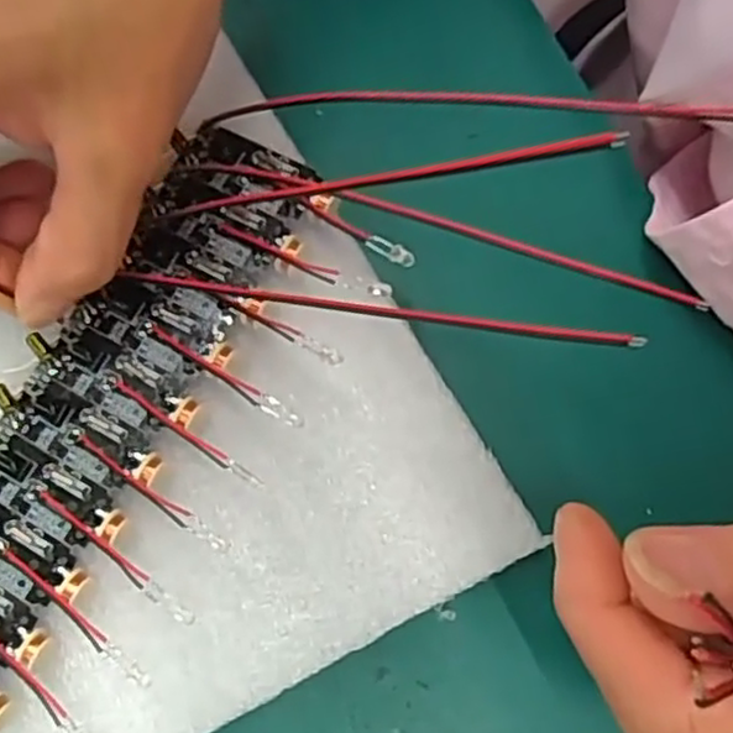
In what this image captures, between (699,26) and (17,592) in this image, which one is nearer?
(17,592)

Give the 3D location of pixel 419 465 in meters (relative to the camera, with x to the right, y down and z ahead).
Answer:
(0.012, 0.024, 0.197)

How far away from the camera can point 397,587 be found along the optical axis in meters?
0.19

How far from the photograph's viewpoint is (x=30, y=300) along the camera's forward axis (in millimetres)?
185

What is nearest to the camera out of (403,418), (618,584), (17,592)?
(618,584)

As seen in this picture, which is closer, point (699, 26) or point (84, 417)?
point (84, 417)

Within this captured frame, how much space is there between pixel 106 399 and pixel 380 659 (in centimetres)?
9.0

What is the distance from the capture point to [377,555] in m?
0.19

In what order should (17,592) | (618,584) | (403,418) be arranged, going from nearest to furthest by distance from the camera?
(618,584), (17,592), (403,418)

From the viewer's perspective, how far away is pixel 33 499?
7.33 inches

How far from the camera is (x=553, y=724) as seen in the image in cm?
19.0

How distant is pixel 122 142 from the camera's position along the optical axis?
172 millimetres

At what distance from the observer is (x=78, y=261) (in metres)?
0.18

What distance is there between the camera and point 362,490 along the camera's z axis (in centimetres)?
19.4

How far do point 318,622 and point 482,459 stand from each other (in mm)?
54

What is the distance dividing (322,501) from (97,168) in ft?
0.29

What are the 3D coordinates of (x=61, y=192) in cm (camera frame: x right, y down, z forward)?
(-6.4, -3.6, 17.5)

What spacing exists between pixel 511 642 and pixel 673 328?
89mm

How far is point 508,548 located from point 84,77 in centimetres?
13.4

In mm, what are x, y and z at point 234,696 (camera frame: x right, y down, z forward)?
(-29, 74, 179)

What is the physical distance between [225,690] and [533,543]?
77 millimetres

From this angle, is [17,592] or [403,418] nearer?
[17,592]

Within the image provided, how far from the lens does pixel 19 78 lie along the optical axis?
159 mm
